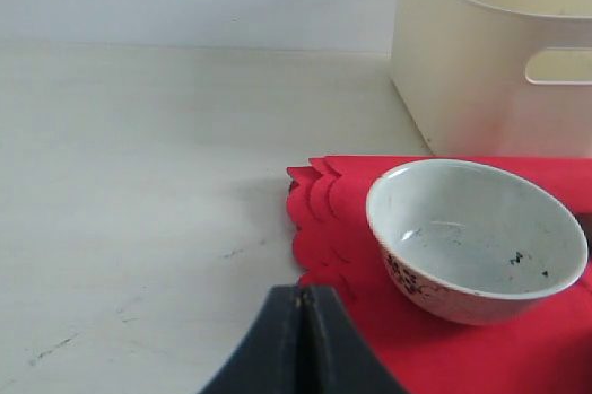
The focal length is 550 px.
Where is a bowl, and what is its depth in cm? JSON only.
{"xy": [477, 242], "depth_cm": 37.0}
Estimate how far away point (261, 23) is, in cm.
65.6
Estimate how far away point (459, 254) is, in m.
0.367
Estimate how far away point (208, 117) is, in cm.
53.0
